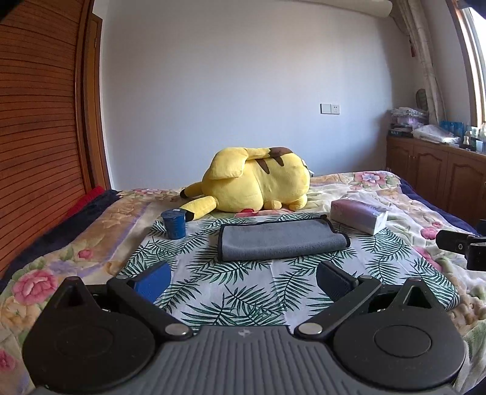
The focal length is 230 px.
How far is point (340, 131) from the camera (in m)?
1.65
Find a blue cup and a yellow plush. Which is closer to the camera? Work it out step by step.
Blue cup: pixel (174, 224), depth ≈ 54.4 cm
Yellow plush: pixel (255, 185), depth ≈ 75.1 cm
Comparison: 54.4 < 75.1
Closer to the camera: blue cup
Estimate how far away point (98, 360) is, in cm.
3.9
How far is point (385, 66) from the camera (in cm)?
142.0
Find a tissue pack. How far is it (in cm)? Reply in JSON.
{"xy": [358, 217], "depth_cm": 54.5}
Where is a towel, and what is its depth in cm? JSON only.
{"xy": [280, 240], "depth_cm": 50.8}
